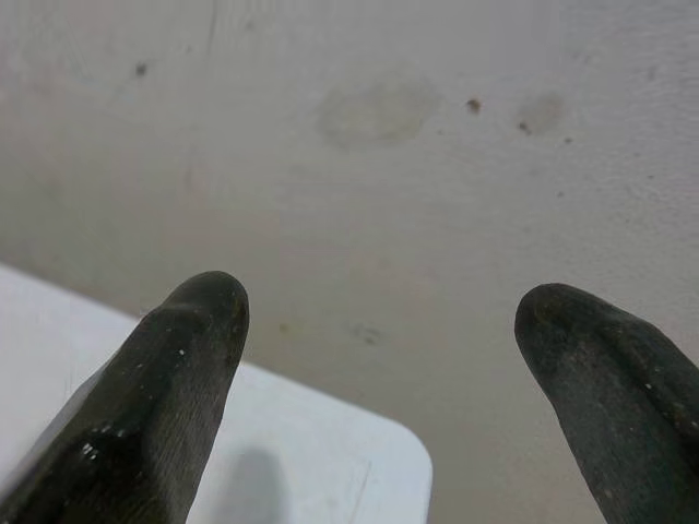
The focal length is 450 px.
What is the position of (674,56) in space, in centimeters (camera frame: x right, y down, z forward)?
(17.9, -11.4, 24.7)

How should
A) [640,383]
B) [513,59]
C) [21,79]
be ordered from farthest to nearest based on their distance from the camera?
1. [21,79]
2. [513,59]
3. [640,383]

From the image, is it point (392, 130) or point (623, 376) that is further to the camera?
point (392, 130)

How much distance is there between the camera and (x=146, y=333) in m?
0.069

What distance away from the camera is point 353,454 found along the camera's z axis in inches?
7.79

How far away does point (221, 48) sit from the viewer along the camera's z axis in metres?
0.313

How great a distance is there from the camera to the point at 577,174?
11.04 inches

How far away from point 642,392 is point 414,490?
14.7 cm

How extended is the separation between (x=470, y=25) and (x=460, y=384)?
0.261 meters

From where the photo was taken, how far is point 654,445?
2.45 inches

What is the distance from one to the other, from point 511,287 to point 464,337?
0.055m

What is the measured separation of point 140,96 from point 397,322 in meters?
0.267

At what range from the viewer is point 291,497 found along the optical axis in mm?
176

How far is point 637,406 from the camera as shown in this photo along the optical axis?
6.5 centimetres

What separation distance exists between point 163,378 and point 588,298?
0.255ft

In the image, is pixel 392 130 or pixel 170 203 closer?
pixel 392 130

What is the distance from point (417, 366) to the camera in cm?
36.7

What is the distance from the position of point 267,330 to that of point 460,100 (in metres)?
0.242

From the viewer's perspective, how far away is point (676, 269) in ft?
0.937

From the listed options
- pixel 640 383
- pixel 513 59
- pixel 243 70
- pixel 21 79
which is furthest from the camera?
pixel 21 79

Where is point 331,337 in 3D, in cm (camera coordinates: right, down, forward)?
(-1.8, 6.5, 37.7)

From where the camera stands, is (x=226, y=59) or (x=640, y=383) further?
(x=226, y=59)

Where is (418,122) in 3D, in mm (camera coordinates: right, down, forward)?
(43, -92, 295)
